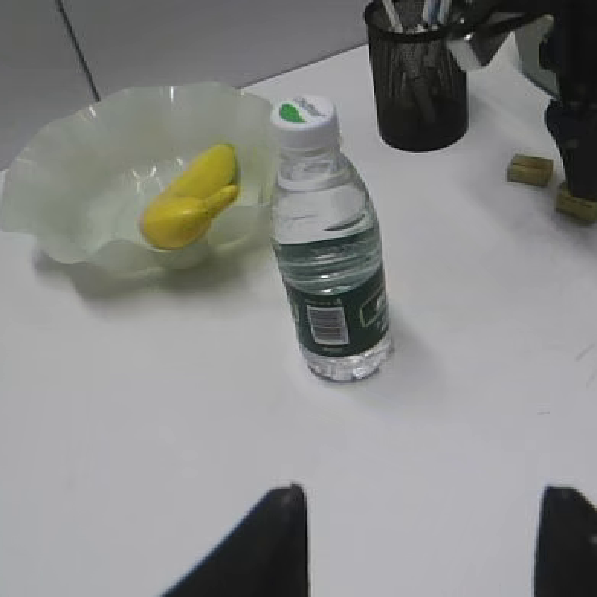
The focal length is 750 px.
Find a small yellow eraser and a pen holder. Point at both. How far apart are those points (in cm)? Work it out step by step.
Small yellow eraser: at (527, 168), depth ≈ 58.2 cm
Pen holder: at (419, 80), depth ≈ 58.6 cm
Gap in the image plane ≈ 10.9 cm
Depth gap = 58.6 − 58.2 = 0.4 cm
Distance = √(gap in the image plane² + depth gap²) = √(10.9² + 0.4²) = 10.9 cm
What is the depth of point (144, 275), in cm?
54.7
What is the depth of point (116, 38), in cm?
64.2
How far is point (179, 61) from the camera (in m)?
0.681
